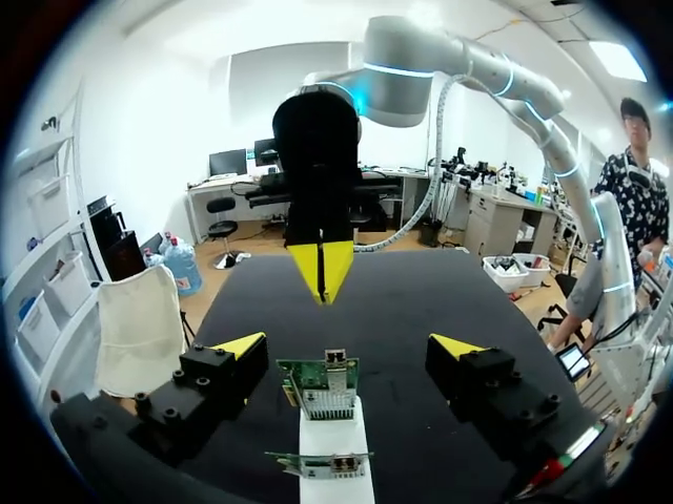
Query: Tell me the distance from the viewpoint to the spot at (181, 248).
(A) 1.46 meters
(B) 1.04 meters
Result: A
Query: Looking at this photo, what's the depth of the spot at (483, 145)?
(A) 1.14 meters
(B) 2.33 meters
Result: B
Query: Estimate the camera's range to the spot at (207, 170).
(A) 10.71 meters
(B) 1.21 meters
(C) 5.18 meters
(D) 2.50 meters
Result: D
